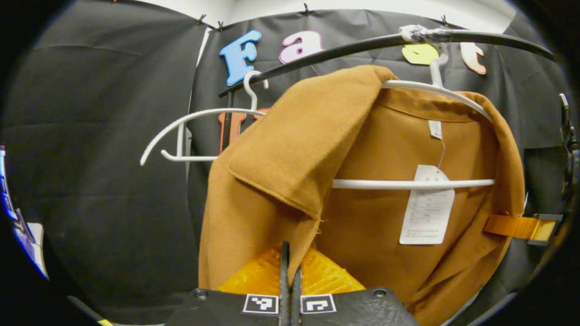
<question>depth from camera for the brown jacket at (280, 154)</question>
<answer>Approx. 11.2 cm.</answer>
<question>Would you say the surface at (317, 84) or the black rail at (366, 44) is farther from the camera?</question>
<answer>The black rail at (366, 44).</answer>
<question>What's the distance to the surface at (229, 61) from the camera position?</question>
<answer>Approx. 82.8 cm.</answer>
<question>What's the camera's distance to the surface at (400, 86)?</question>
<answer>Approx. 12.9 cm.</answer>
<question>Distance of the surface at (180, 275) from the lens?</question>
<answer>Approx. 70.7 cm.</answer>
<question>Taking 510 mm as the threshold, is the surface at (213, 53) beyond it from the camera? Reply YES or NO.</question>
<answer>YES.</answer>
